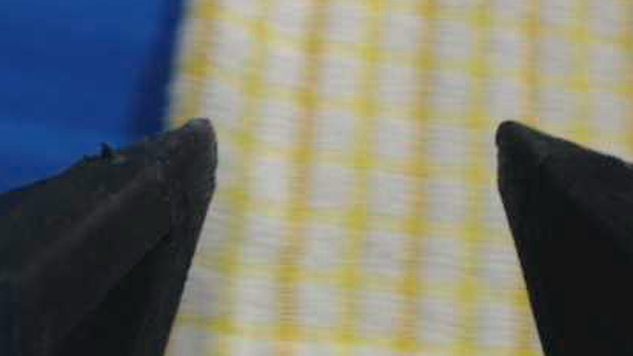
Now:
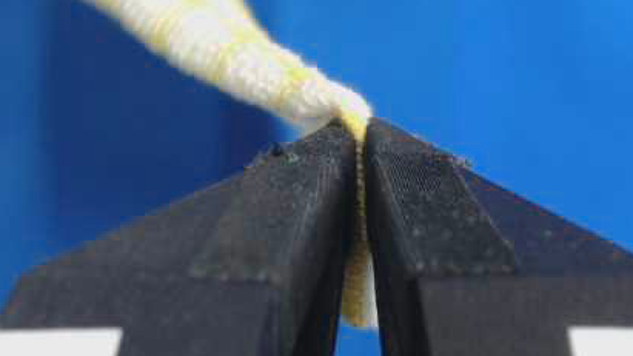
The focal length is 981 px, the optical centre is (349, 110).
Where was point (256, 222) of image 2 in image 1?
on the gripper
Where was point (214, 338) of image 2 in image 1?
on the gripper
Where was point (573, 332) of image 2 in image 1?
on the gripper
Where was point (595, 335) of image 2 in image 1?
on the gripper
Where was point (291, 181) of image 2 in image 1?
on the gripper
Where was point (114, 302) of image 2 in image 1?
on the gripper
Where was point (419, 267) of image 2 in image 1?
on the gripper
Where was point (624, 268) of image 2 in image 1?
on the gripper
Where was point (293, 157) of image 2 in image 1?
on the gripper
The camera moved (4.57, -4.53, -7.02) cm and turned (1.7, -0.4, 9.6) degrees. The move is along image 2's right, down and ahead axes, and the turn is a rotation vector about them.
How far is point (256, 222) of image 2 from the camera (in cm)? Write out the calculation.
In image 1: it moves with the camera, so can't triangulate
Depth by eye ≈ 10.8 cm
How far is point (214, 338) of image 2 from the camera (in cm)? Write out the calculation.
In image 1: it moves with the camera, so can't triangulate
Depth by eye ≈ 8.3 cm
